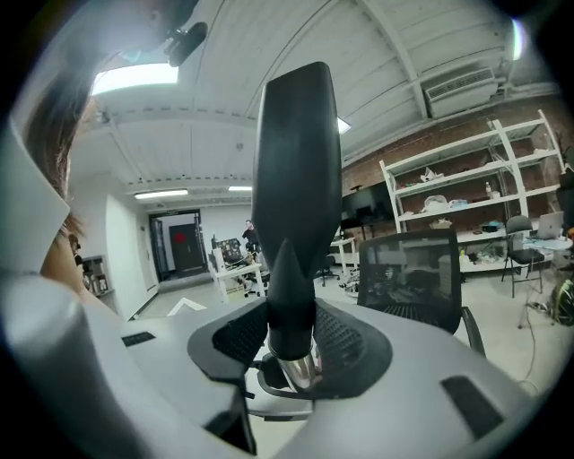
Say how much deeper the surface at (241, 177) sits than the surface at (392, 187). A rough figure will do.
1.6 m
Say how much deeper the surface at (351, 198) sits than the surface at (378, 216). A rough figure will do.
0.4 m
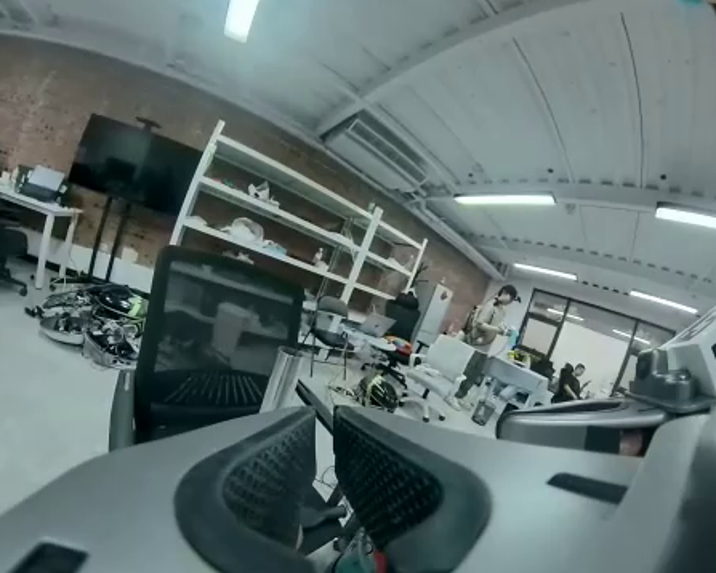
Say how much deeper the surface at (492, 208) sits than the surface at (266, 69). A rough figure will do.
1.8 m
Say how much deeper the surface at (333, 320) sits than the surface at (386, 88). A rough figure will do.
1.2 m
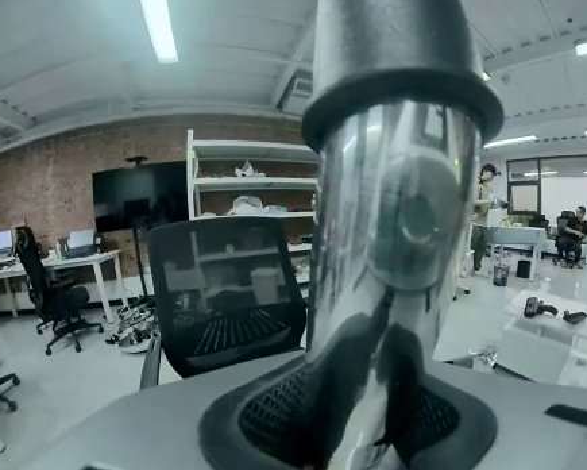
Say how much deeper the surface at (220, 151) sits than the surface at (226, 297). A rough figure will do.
2.0 m
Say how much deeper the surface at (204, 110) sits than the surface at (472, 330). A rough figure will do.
1.6 m
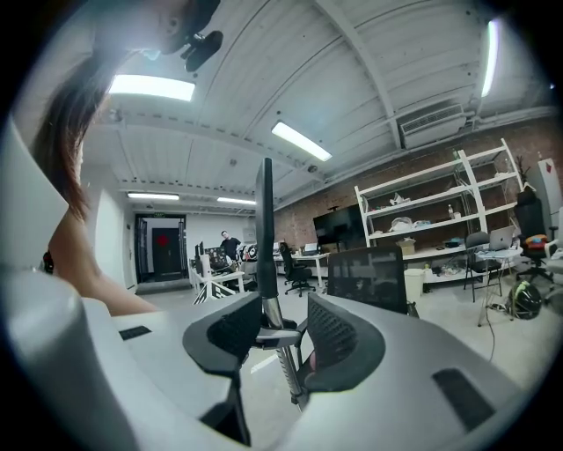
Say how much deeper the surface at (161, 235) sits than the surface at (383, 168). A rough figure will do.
1.8 m
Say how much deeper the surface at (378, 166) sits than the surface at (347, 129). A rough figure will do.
0.6 m
